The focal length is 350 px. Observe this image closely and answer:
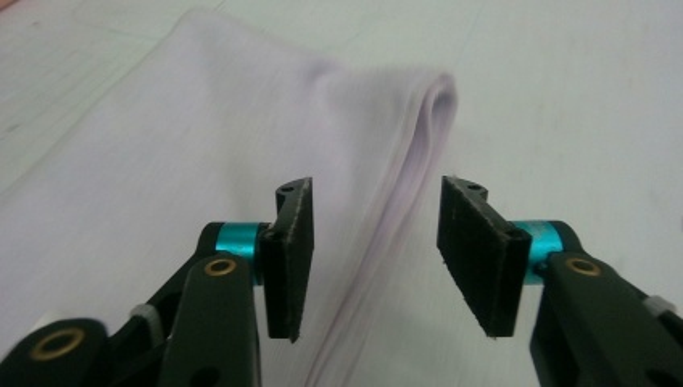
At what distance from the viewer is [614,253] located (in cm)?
14.6

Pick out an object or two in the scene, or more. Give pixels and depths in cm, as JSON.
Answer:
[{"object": "towel", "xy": [200, 170], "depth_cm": 19.9}]

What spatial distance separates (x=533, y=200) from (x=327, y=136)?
0.110 meters

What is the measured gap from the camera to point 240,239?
8.0 centimetres

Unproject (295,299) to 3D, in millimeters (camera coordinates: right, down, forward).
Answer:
(-10, 23, 77)

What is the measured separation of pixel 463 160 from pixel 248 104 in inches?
5.32

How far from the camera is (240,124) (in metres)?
0.214

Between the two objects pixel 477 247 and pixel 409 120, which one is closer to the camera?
pixel 477 247

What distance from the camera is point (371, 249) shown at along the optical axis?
6.32 inches

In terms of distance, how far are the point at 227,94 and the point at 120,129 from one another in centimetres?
7.3

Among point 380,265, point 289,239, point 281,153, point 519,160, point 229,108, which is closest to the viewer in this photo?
point 289,239

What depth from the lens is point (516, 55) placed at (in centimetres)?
21.8

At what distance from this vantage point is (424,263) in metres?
0.154

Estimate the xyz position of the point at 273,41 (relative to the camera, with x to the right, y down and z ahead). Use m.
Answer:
(-0.050, -0.112, 0.257)

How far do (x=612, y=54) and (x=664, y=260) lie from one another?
13.3cm

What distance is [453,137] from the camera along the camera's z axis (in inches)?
7.45

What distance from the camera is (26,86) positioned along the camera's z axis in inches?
10.49

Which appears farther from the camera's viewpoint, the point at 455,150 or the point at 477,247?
the point at 455,150
